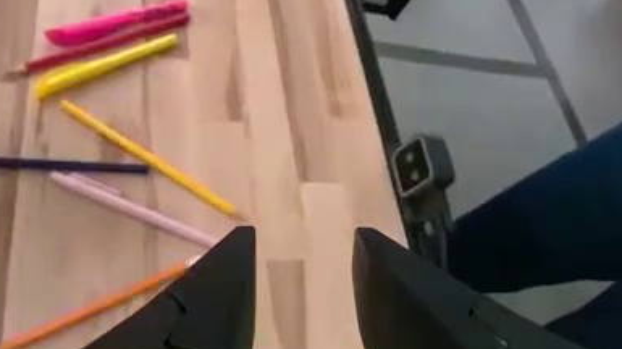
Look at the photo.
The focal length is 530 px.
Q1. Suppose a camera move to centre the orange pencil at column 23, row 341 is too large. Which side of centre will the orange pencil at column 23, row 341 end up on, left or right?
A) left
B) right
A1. B

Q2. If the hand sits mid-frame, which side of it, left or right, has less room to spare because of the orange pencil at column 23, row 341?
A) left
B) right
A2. A

